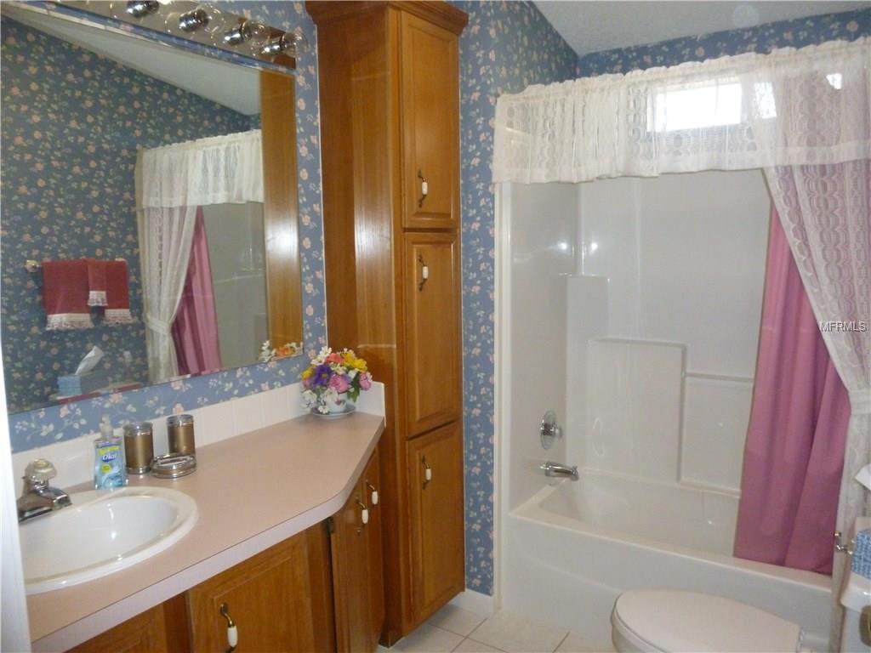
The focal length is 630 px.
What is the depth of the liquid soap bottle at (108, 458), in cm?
157.4
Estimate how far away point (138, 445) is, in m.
1.62
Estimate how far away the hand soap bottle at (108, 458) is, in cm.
157.4
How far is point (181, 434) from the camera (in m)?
1.71
